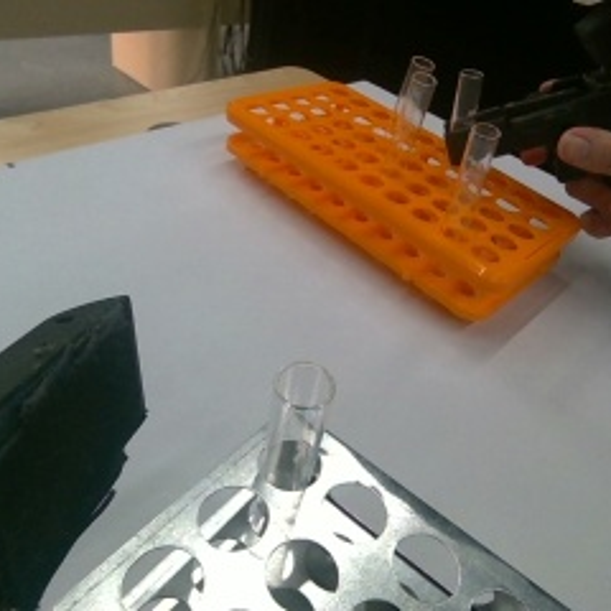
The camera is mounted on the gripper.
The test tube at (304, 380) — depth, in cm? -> Approximately 14.0 cm.
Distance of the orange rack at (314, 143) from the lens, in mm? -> Looks like 378 mm.
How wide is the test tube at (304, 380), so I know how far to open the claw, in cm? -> 1.3 cm or so.
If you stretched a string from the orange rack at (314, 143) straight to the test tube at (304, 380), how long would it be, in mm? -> The distance is about 271 mm.
